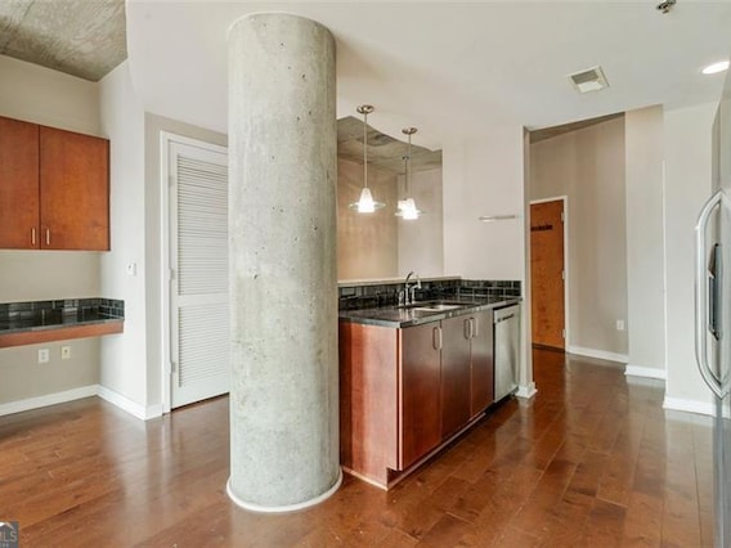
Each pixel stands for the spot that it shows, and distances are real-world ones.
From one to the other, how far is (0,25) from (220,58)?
73.4 inches

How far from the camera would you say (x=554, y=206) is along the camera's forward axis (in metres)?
5.51

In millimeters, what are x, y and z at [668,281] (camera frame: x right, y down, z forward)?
(2591, 61, 3508)

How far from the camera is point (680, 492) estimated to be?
85.1 inches

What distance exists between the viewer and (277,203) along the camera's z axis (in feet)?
6.32

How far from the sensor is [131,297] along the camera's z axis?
330 centimetres

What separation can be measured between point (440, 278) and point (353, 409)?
6.25ft

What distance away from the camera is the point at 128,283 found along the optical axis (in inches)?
132

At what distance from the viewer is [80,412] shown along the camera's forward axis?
3283 mm

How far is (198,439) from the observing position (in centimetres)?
279

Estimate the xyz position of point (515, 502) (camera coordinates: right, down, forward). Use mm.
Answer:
(760, 1164, 2054)

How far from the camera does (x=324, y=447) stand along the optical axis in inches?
81.3

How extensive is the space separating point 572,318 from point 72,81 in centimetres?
616

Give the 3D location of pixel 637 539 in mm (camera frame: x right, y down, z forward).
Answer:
(1184, 1160, 1781)

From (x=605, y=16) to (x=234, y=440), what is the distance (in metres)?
2.88

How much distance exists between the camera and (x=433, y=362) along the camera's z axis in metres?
2.43

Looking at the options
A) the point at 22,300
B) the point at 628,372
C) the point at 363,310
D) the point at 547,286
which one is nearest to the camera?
the point at 363,310

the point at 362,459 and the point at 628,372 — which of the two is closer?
the point at 362,459

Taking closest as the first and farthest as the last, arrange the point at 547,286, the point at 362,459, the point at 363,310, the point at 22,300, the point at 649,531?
the point at 649,531 < the point at 362,459 < the point at 363,310 < the point at 22,300 < the point at 547,286

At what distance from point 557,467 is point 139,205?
354cm

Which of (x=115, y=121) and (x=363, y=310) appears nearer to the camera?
(x=363, y=310)

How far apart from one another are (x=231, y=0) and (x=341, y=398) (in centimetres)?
215
